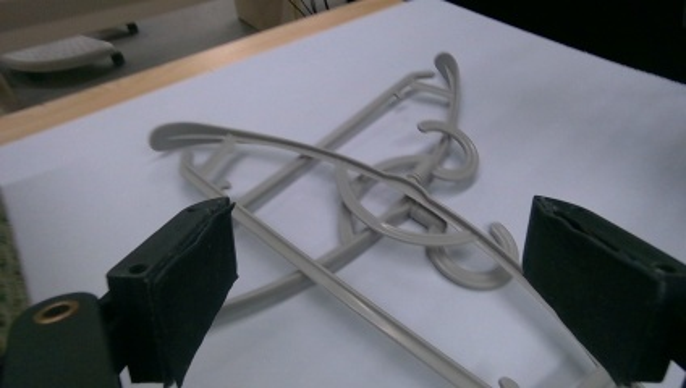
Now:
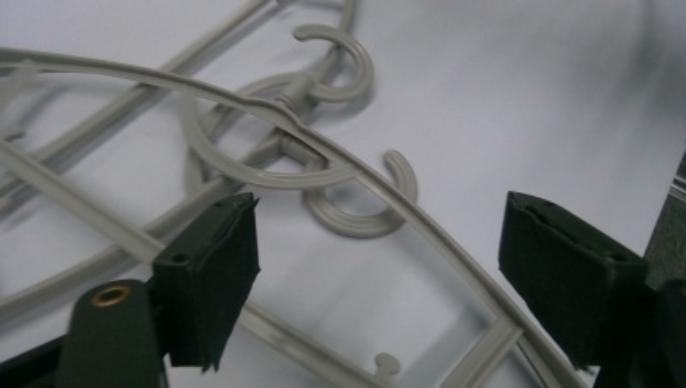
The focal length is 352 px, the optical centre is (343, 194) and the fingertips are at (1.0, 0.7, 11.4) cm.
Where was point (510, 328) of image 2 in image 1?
[608, 377]
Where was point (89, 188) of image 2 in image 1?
[273, 227]
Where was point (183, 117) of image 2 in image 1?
[338, 182]
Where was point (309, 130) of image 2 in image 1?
[433, 199]
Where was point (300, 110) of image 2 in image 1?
[424, 185]
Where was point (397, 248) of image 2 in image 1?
[505, 299]
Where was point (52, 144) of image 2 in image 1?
[248, 194]
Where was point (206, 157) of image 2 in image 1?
[357, 213]
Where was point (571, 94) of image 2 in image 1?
[652, 183]
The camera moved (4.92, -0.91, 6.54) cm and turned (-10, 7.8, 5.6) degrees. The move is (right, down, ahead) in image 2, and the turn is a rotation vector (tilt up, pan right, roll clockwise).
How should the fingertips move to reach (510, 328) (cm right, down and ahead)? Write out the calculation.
Same point in image 1: (608, 377)
Lens distortion: small
Corrected for the turn = (608, 377) rotated by (10, -7.8, -5.6) degrees = (538, 273)
Shift in y = 273 - 328 = -55 px
Pixels from centre = 273 - 194 = 79 px
Depth = (focal length × move down - pixels from centre × move ahead) / shift = (352 × (-0.91) - 79 × 6.54) / (-55) = (-320.32 - 516.66) / (-55) = -836.98 / (-55) = 15.2 cm
Right of the camera = (x - centre x) × depth / focal length = (510 - 343) × 15.2 / 352 = 7.2 cm
Down from the camera = (y - centre y) × depth / focal length = (328 - 194) × 15.2 / 352 = 5.8 cm
From the fingertips = (right, down, depth) - fingertips = (7.2, 5.8, 15.2) - (1.0, 0.7, 11.4) = (6.2, 5.1, 3.8) cm
Between the fingers? no
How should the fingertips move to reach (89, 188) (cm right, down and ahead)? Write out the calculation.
Same point in image 1: (273, 227)
Lens distortion: small
Corrected for the turn = (273, 227) rotated by (10, -7.8, -5.6) degrees = (222, 175)
Shift in x = 222 - 89 = 133 px
Pixels from centre = 222 - 343 = -121 px
Depth = (focal length × move right - pixels from centre × move ahead) / shift = (352 × 4.92 - (-121) × 6.54) / 133 = (1731.84 - (-791.34)) / 133 = 2523.18 / 133 = 19.0 cm
Right of the camera ≈ -13.9 cm
Down from the camera ≈ -0.3 cm
From the fingertips = (right, down, depth) - fingertips = (-13.9, -0.3, 19.0) - (1.0, 0.7, 11.4) = (-14.9, -1.0, 7.6) cm
Between the fingers? no
